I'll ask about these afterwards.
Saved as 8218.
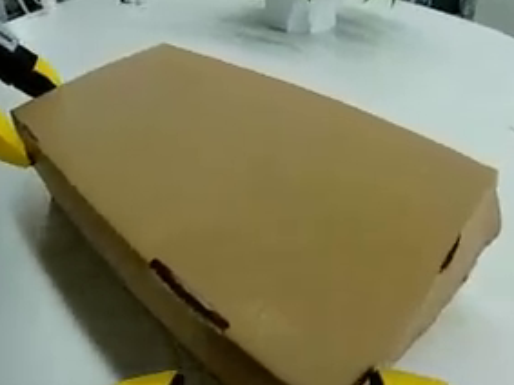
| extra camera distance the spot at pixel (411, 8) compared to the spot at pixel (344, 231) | 76 centimetres |
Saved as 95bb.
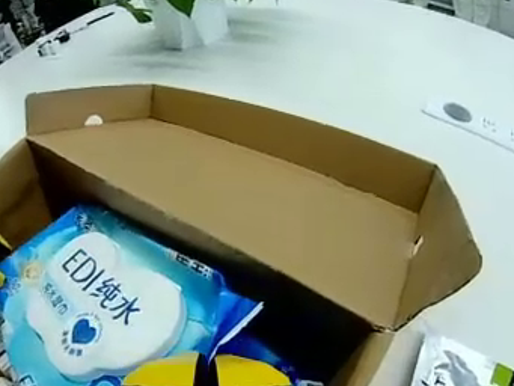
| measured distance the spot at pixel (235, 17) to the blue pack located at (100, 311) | 71 centimetres |
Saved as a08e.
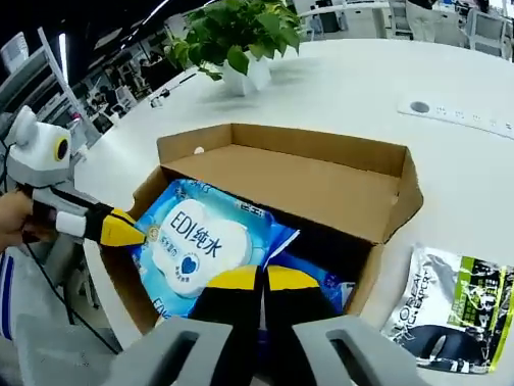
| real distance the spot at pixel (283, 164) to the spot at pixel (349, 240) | 16 centimetres |
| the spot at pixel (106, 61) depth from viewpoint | 423 centimetres |
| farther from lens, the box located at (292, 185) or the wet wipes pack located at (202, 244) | The box |
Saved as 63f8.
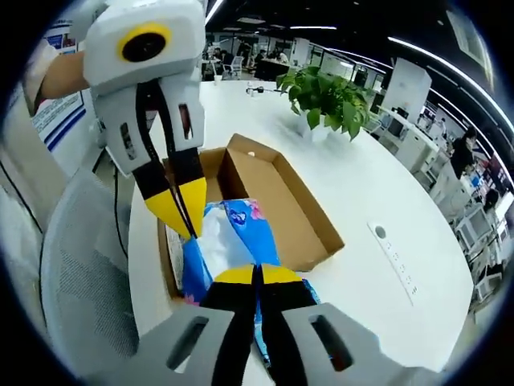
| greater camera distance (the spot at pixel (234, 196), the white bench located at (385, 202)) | The white bench located at (385, 202) |
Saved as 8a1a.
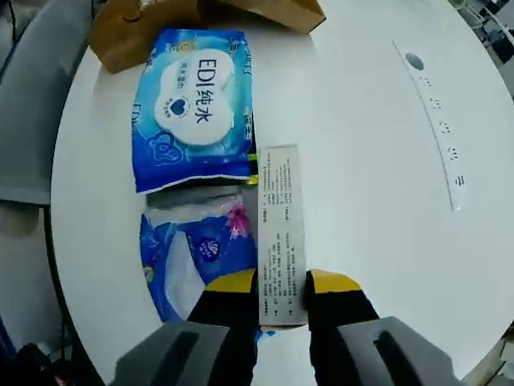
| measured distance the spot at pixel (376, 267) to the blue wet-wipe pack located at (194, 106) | 24 centimetres |
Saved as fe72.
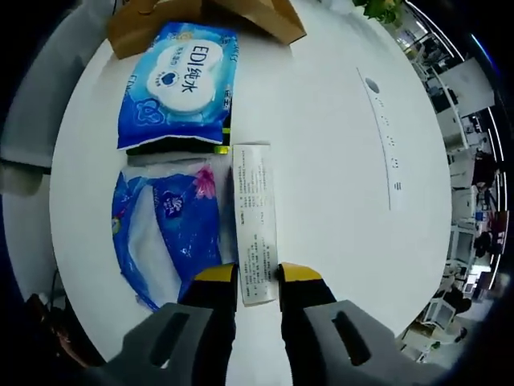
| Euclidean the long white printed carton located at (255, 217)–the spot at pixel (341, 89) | 25 centimetres |
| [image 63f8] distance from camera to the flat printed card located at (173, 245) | 23 centimetres |
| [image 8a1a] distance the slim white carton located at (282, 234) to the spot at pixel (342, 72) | 22 centimetres |
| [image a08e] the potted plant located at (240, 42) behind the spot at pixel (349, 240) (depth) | 29 centimetres |
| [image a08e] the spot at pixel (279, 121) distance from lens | 42 centimetres |
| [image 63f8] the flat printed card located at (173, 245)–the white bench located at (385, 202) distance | 60 centimetres |
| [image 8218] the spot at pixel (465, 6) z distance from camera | 391 centimetres |
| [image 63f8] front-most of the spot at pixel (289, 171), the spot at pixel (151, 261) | The spot at pixel (151, 261) |
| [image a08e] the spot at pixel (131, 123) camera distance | 98 centimetres |
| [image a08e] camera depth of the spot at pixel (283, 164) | 27 centimetres |
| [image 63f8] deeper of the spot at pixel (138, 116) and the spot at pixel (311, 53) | The spot at pixel (311, 53) |
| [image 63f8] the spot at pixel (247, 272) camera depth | 10 centimetres |
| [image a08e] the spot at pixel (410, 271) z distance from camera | 16 centimetres |
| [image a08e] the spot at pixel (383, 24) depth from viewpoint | 190 centimetres |
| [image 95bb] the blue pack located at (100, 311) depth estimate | 14 centimetres |
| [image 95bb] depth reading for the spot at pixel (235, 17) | 66 centimetres |
